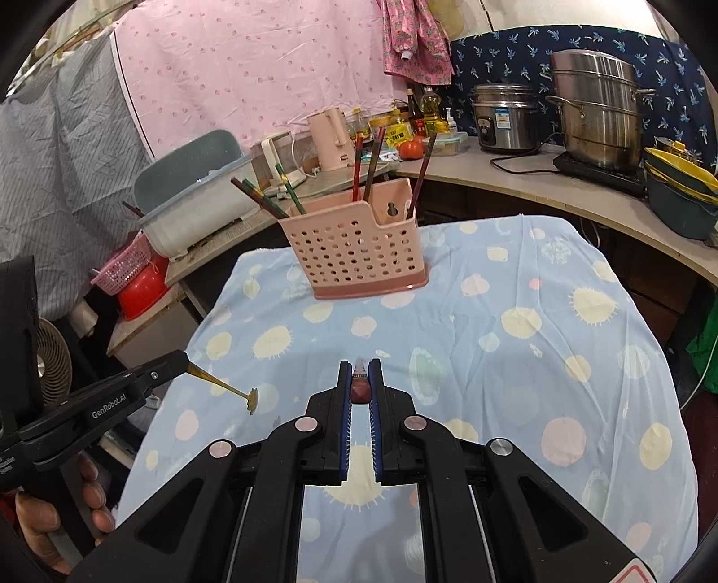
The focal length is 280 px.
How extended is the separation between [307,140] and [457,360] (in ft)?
3.523

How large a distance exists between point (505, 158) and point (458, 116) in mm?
624

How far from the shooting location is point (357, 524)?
0.593 feet

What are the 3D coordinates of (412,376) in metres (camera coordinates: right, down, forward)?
(0.055, 0.080, 0.290)

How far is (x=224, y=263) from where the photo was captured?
0.736 m

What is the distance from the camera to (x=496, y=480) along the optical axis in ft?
0.170

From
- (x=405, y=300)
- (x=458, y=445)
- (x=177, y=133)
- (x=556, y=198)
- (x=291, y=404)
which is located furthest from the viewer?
(x=177, y=133)

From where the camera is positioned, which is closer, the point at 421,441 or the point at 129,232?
the point at 421,441

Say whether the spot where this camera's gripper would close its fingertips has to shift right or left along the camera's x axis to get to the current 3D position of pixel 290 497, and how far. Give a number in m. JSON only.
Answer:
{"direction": "left", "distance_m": 0.017}

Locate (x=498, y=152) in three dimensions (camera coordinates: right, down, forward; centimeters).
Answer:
(48.2, -52.5, 78.9)

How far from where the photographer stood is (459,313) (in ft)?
1.078

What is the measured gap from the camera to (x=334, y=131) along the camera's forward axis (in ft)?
2.876

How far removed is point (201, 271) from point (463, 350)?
2.360 ft

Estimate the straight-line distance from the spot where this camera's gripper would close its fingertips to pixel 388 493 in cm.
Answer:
14.9

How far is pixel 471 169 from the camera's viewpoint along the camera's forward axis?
70.2 cm

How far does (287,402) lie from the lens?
30.7 centimetres

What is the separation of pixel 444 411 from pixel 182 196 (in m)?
0.794

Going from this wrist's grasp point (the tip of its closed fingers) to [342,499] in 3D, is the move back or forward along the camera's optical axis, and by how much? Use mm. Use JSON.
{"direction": "forward", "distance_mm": 74}

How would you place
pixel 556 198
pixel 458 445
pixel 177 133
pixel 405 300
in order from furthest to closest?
pixel 177 133
pixel 556 198
pixel 405 300
pixel 458 445

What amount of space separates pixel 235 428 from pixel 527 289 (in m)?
0.412

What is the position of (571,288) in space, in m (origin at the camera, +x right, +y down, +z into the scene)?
(0.276, -0.018, 0.290)

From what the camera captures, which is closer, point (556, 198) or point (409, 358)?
point (409, 358)

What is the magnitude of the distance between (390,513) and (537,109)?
1.114 meters

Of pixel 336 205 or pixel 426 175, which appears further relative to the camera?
pixel 426 175

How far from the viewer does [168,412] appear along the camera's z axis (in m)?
0.328

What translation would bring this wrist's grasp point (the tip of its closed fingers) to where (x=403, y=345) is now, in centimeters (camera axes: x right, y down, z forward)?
(4.9, 1.6, 19.6)

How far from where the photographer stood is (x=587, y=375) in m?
0.206
